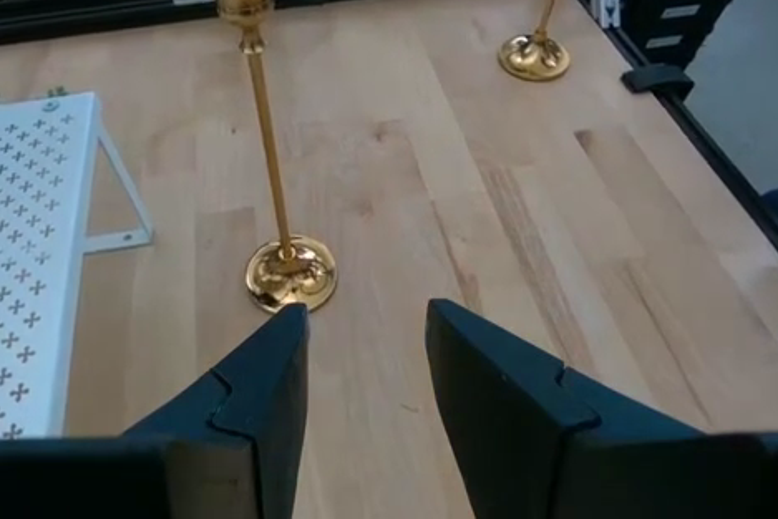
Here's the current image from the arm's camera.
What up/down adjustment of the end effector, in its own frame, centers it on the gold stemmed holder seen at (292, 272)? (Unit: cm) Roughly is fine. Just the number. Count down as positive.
10
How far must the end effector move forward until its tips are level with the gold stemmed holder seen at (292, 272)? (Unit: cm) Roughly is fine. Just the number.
25
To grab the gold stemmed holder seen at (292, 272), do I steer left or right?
left
